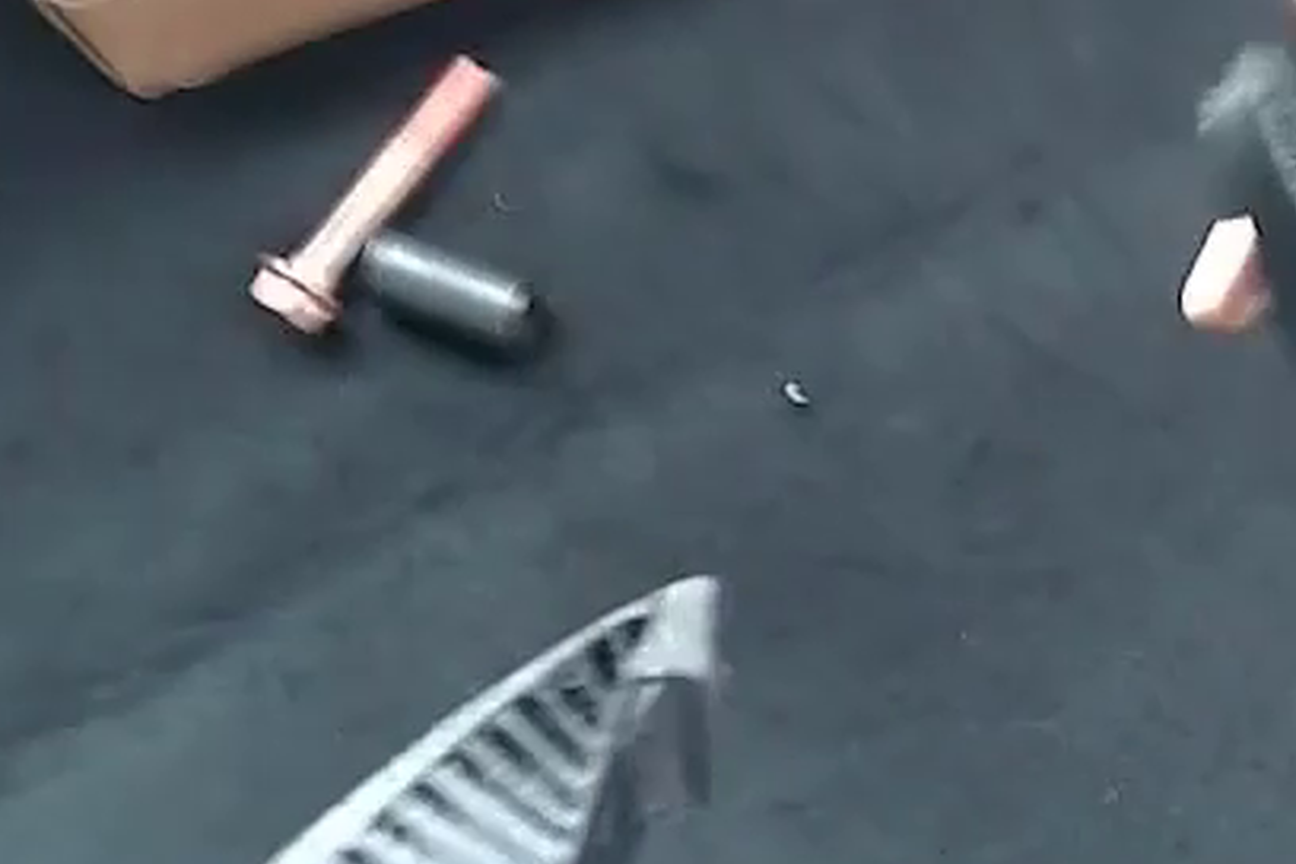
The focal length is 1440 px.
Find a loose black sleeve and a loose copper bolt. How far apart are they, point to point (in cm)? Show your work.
Loose black sleeve: at (443, 293), depth ≈ 32.6 cm
Loose copper bolt: at (379, 198), depth ≈ 33.0 cm
Offset in the image plane ≈ 2.7 cm
Depth offset = 33.0 - 32.6 = 0.4 cm
Straight-line distance = √(offset in the image plane² + depth offset²) = √(2.7² + 0.4²) = 2.7 cm
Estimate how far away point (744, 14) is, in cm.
35.1
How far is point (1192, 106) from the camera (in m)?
0.347
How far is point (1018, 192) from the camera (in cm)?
34.0
